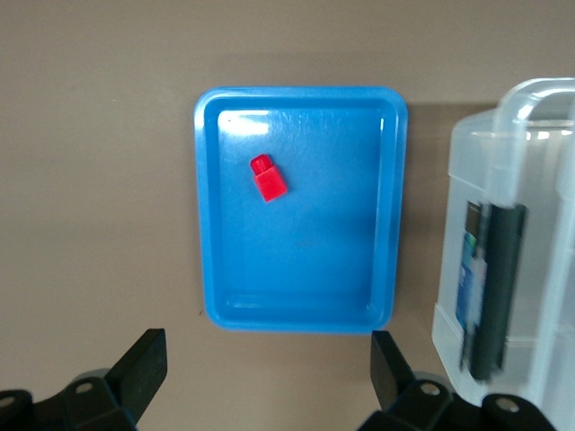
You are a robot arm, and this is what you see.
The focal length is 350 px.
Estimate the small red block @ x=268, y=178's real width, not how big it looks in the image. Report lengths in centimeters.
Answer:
Probably around 3.5 centimeters.
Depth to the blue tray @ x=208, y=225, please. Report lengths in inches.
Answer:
Depth: 18.5 inches.
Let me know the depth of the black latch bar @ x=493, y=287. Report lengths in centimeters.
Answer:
Roughly 31.9 centimeters.
